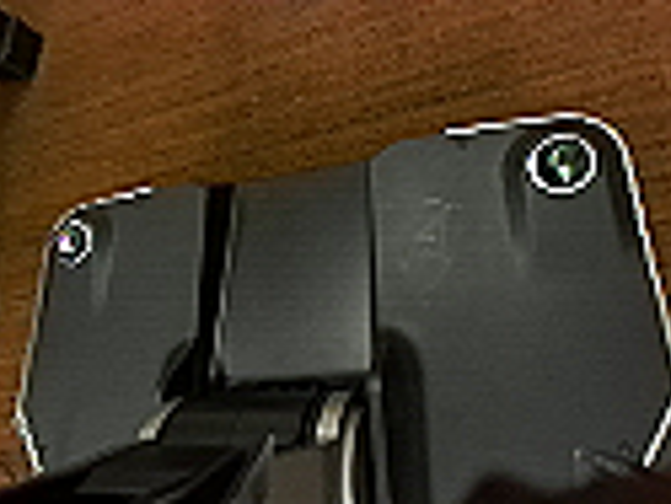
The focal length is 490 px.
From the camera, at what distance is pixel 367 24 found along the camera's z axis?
2.495 ft

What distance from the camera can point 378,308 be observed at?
1.424ft

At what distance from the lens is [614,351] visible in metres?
0.370

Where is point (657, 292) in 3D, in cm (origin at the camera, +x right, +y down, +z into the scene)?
(25.1, 3.1, 36.6)

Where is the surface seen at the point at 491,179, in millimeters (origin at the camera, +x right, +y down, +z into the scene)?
(141, -66, 433)

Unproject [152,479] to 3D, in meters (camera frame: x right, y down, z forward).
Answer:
(-0.084, 0.106, 0.229)

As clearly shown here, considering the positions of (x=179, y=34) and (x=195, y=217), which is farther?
(x=179, y=34)

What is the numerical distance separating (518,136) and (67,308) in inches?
20.66

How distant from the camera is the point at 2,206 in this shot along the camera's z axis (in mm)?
963

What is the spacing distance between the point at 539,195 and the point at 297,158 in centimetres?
42.5

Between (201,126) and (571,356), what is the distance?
0.648 metres

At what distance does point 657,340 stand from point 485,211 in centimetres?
16.8

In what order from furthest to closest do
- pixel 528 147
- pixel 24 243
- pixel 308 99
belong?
1. pixel 24 243
2. pixel 308 99
3. pixel 528 147

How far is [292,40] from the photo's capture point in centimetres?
78.7

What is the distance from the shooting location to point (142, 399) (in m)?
0.501

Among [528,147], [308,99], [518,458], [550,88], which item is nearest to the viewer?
[518,458]

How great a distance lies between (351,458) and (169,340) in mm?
261

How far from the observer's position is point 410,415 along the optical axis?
39.4cm

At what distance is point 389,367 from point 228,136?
497 millimetres

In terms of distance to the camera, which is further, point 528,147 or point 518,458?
point 528,147

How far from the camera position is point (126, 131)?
852mm

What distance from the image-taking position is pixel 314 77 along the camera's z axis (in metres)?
0.756
